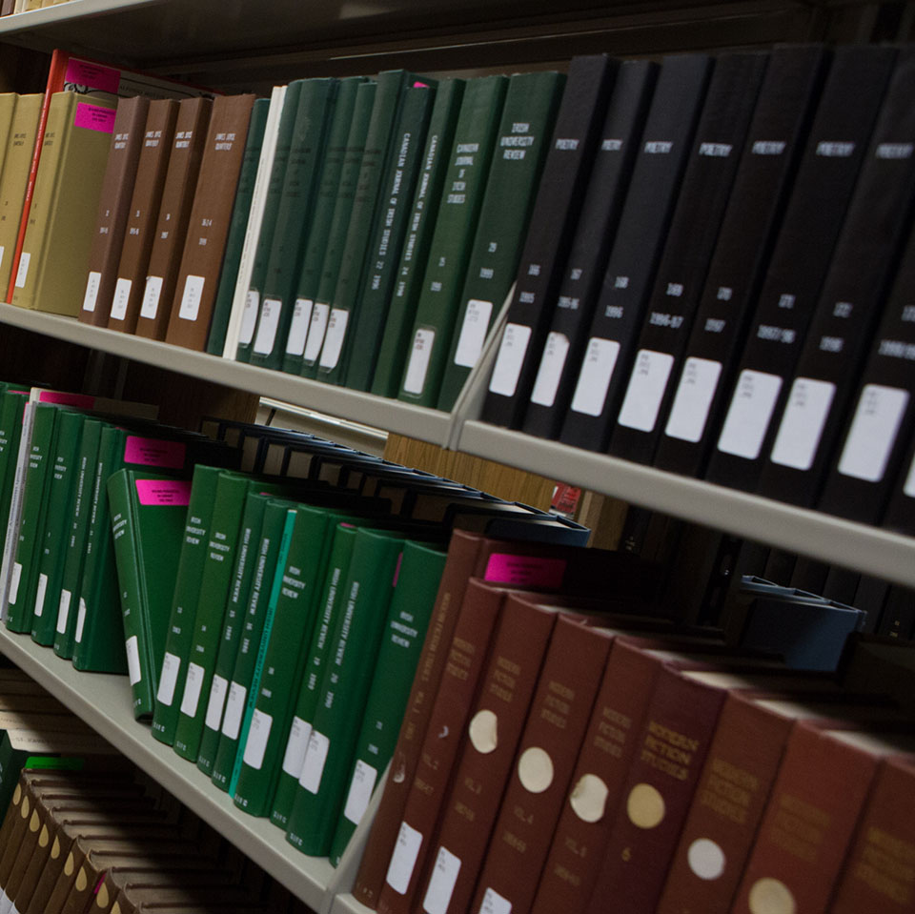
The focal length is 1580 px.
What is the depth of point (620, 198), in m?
0.942
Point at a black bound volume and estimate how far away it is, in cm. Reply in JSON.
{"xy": [801, 259], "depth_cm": 84.9}
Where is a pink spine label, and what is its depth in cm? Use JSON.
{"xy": [525, 570], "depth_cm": 101.3}
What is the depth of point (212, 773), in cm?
116.4
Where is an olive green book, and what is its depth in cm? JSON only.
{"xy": [503, 220], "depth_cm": 100.6}
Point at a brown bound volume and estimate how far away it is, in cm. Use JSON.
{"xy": [209, 222], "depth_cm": 126.3}
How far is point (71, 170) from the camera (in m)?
1.463
